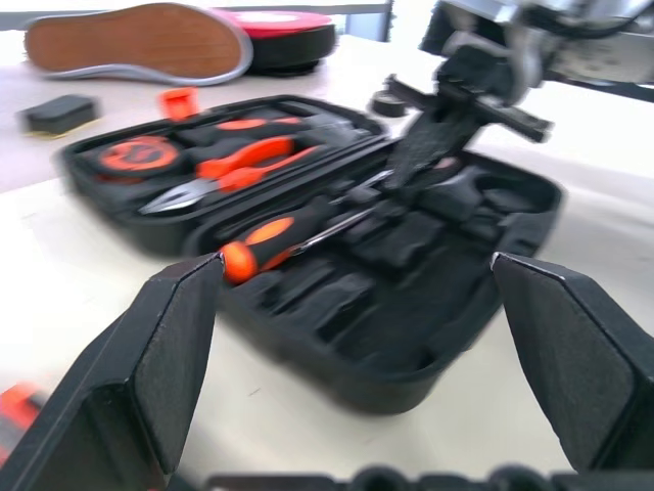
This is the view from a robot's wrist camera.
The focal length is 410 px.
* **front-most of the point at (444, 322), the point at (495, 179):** The point at (444, 322).
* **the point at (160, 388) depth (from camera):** 2.6 inches.
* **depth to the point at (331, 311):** 7.0 inches.
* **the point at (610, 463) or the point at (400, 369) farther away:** The point at (400, 369).
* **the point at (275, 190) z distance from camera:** 9.8 inches.
